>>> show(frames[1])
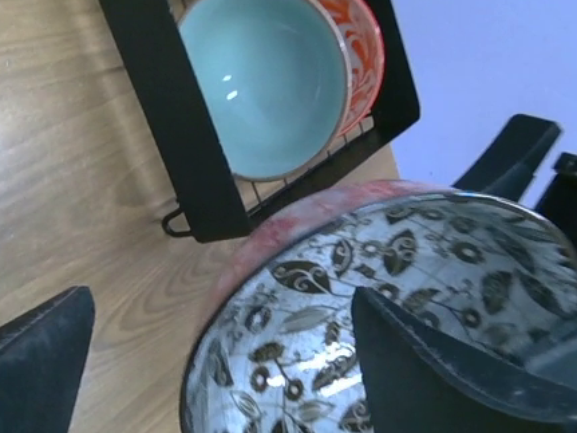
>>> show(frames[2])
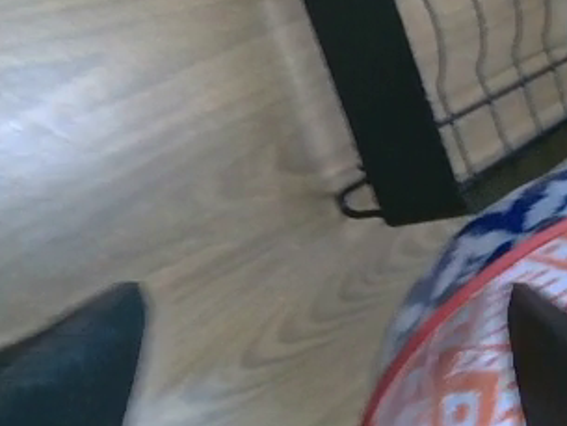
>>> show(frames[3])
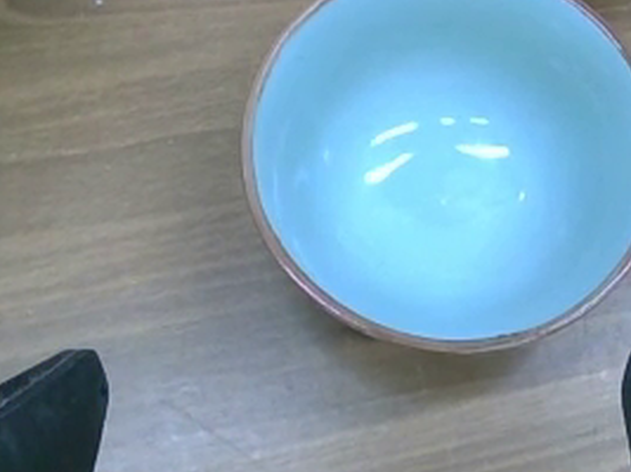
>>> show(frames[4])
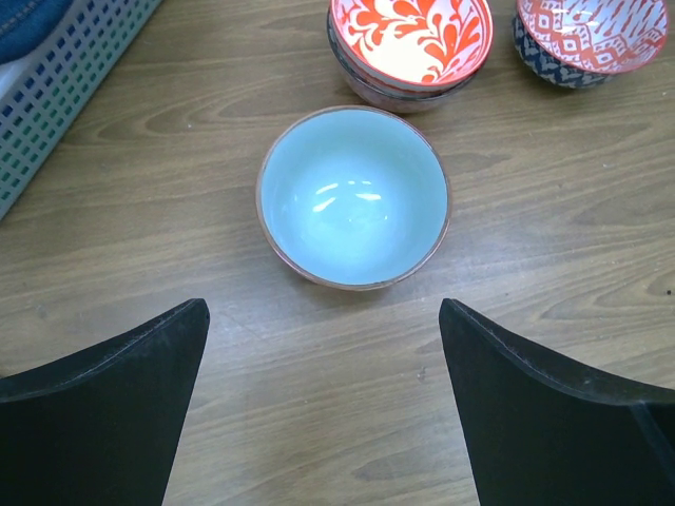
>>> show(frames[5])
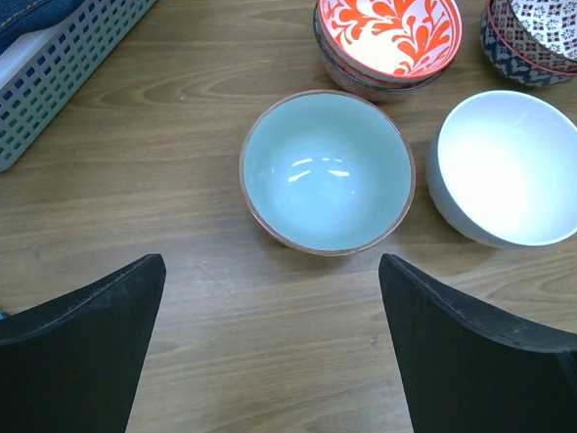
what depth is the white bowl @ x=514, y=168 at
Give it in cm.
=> 30.3
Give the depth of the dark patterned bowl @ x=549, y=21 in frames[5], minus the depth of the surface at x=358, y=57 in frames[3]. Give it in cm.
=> 6.9
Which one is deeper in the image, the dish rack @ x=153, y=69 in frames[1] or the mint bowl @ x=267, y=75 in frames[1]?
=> mint bowl
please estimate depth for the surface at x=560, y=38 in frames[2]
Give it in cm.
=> 47.9
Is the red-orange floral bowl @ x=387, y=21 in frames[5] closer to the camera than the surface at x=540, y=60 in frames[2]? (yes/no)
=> Yes.
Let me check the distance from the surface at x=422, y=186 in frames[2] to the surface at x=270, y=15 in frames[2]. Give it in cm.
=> 10.8
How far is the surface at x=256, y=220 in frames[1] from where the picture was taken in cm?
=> 34.2
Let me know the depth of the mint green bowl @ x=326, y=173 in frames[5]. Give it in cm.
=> 29.7
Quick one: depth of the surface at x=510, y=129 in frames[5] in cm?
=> 29.7
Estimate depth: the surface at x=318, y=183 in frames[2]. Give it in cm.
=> 34.3
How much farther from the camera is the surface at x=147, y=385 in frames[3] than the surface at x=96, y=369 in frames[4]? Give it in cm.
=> 22.0
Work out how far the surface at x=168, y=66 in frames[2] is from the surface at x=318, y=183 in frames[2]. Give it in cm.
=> 8.8
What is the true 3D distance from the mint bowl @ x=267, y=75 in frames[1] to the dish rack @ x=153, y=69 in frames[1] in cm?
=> 7.8
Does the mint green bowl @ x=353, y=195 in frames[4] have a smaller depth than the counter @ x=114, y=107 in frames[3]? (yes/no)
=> Yes.
